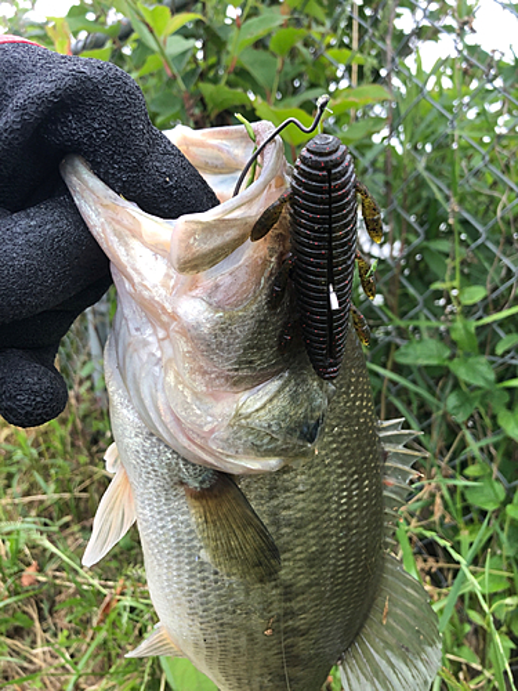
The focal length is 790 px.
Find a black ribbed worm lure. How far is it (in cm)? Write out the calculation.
Location: (323, 243)
Opposite edges: (318, 102), (334, 376)
Size in pixels = √((334 − 318)² + (376 − 102)²) = 274 px
True size ≈ 8.7 cm
Depth = focal length × true size ÷ size in pixels = 790 × 8.7 ÷ 274 = 25.1 cm
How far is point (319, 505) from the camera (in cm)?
33.2
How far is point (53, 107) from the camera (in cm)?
26.5
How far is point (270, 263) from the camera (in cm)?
28.0
